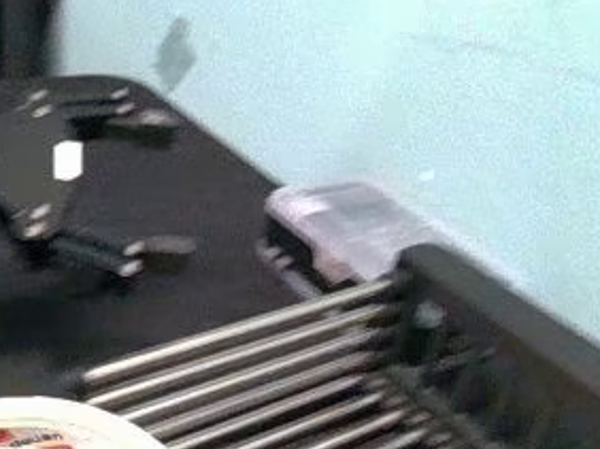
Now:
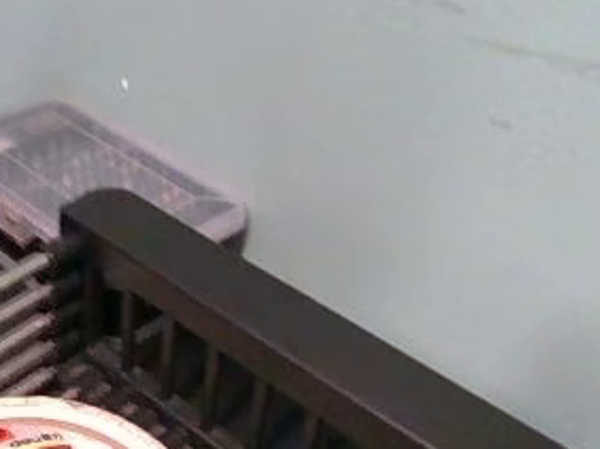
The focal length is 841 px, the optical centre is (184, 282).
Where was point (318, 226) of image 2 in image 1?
[588, 309]
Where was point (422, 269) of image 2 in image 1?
out of view
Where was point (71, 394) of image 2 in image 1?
[373, 399]
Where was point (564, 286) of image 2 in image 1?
out of view
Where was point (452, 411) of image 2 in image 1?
out of view
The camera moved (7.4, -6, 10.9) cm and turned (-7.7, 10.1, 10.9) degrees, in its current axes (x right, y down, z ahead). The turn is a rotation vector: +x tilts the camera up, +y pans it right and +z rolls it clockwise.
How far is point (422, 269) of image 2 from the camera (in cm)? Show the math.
Same point in image 1: out of view, so can't triangulate
Depth ~ 36.0 cm
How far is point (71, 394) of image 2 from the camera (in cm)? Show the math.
Same point in image 1: (373, 399)
Lens distortion: small
With the camera's turn undone = (373, 399) rotated by (7.7, -10.1, -10.9) degrees = (229, 261)
Parallax in x = 229 - 71 = 158 px
Pixels from centre = 229 - 184 = 45 px
Depth = (focal length * move right - pixels from centre * move ahead) / parallax = (841 * 7.4 - 45 * 10.9) / 158 = (6223.4 - 490.5) / 158 = 5732.9 / 158 = 36.3 cm
